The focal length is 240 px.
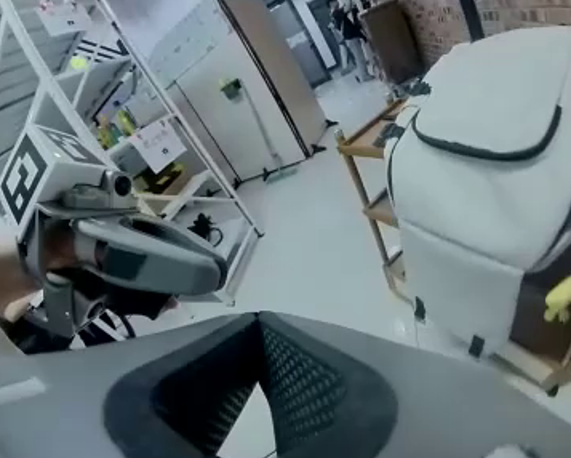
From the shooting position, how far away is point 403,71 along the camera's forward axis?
7.333ft

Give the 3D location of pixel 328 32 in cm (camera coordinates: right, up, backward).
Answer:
(105.9, 429.7, -431.6)

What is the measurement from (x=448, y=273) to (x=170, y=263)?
1.424 feet

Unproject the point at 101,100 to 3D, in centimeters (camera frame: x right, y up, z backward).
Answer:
(-124.0, 84.4, -121.3)

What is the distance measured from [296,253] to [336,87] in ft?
14.10

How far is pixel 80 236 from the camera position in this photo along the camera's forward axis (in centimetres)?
12.0

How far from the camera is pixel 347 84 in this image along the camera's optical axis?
418.5 centimetres

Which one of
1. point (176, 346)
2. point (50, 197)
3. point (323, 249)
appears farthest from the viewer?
point (323, 249)

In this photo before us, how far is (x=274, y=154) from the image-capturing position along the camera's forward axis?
2410 millimetres

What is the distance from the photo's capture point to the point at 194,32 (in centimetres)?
166.5

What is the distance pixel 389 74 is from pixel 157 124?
8.256ft

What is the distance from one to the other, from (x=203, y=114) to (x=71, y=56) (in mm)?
1390

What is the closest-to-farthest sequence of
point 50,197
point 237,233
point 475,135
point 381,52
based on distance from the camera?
point 50,197 < point 475,135 < point 237,233 < point 381,52

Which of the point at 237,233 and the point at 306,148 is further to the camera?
the point at 306,148

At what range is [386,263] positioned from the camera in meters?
0.87

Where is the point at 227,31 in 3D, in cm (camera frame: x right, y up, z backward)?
(-47.1, 168.7, -162.1)

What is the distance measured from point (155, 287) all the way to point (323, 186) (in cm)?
179.7

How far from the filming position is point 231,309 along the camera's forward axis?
130.9cm

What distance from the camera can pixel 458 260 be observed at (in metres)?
0.35

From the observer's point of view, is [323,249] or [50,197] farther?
[323,249]

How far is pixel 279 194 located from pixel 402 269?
144.4 cm

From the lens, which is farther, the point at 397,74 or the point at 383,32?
the point at 397,74

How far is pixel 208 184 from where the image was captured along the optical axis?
2.96m
